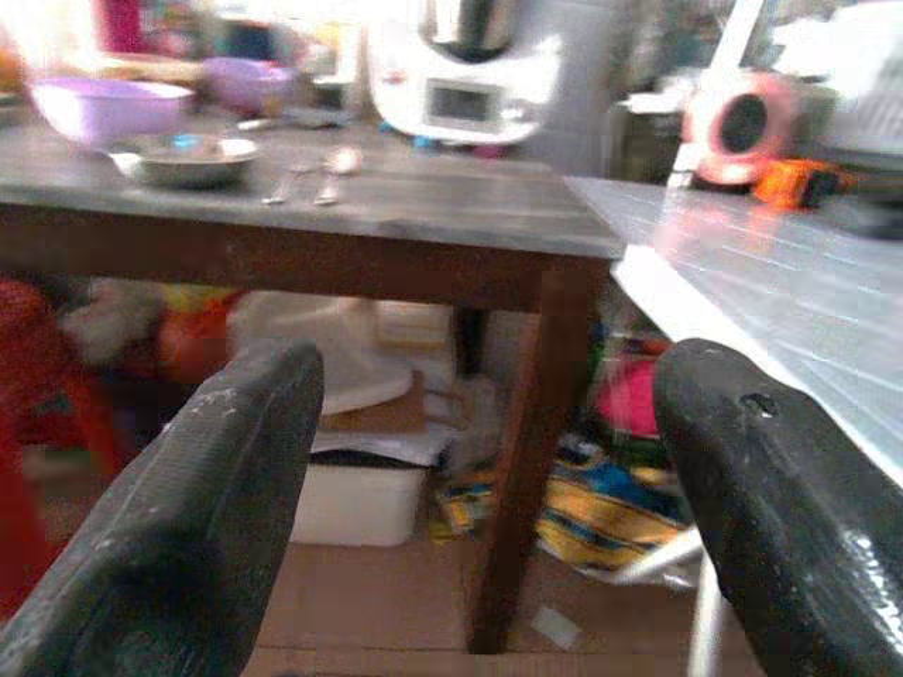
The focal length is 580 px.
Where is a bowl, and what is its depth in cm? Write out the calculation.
Pixel: (243, 83)
Edge pixels: (211, 82), (288, 91)
Apparent size = √((288 − 211)² + (91 − 82)²) = 78 px
Actual size ≈ 11.2 cm
Distance = focal length × actual size ÷ apparent size = 580 × 11.2 ÷ 78 = 83.3 cm
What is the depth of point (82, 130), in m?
0.542
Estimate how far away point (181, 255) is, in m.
0.503
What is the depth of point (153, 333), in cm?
109.4
